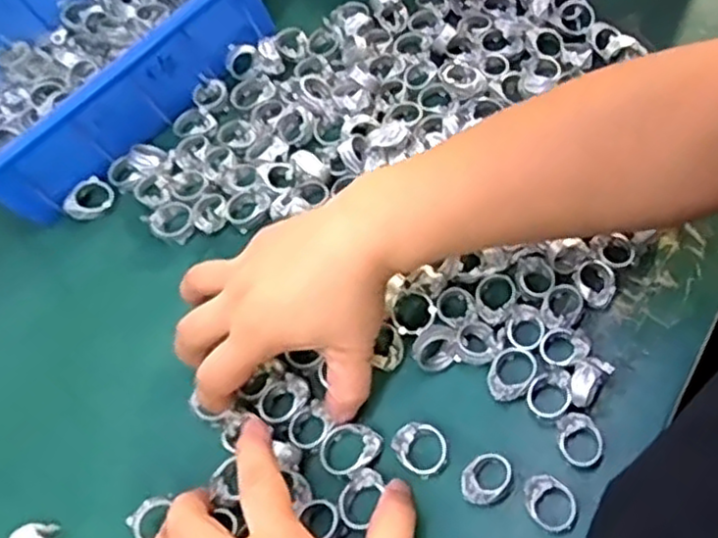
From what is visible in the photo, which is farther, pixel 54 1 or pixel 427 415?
pixel 54 1

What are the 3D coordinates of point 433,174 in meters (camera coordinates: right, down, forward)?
(0.037, -0.046, 0.337)

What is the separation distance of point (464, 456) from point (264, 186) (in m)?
0.22

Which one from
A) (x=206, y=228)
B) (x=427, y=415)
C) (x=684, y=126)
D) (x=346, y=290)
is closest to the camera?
(x=684, y=126)

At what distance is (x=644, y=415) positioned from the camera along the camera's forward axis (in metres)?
0.36

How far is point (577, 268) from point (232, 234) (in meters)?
0.23

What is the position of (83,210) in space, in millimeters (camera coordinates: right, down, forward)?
(-179, -42, 523)

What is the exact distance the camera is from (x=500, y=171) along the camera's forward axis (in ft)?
1.08

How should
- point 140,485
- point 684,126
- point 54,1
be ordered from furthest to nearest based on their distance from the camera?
point 54,1, point 140,485, point 684,126

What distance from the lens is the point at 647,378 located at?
367 mm

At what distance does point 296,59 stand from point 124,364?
0.24 m

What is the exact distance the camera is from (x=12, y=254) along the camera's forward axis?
1.737ft

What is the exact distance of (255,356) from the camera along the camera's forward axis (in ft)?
1.24

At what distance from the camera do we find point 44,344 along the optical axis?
485mm

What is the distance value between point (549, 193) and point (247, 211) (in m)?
0.23

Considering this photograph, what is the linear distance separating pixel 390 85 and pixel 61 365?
0.27 metres

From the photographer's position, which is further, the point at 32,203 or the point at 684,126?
the point at 32,203

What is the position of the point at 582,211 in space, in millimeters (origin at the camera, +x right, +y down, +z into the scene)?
(107, -28, 321)

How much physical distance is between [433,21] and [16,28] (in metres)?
0.32

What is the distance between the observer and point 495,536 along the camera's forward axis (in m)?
0.35

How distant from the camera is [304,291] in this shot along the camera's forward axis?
35.8 centimetres

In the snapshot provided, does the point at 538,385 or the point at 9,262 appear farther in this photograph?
the point at 9,262

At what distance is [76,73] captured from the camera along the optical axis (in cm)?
53.5
